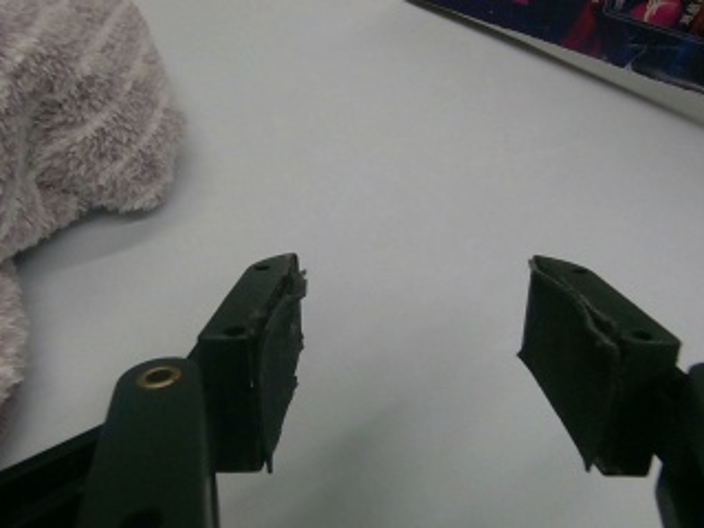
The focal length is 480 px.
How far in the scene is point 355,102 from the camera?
237mm

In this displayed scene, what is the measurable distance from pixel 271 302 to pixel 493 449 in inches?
3.46

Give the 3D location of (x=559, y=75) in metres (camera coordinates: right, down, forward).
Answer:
(0.127, -0.115, 0.285)

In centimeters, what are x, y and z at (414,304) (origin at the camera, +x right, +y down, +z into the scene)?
(2.2, 1.4, 16.3)

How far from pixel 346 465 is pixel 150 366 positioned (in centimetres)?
7.5

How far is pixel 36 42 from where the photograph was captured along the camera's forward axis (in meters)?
0.13

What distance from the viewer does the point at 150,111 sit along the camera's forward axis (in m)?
0.16

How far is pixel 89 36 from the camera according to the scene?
150 millimetres

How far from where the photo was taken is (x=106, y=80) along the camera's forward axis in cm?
14.8

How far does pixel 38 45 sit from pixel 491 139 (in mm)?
184

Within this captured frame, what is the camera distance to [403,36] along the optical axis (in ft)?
0.95

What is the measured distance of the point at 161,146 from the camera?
0.17 metres

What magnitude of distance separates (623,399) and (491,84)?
9.28 inches

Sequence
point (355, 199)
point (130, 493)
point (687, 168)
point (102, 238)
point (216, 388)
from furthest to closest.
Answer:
1. point (687, 168)
2. point (355, 199)
3. point (102, 238)
4. point (216, 388)
5. point (130, 493)

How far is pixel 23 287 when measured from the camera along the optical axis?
0.15m

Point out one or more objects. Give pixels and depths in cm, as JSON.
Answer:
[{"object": "towel", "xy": [1, 166], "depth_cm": 12.2}]

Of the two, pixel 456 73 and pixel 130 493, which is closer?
pixel 130 493

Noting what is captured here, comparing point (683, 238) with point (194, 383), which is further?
point (683, 238)
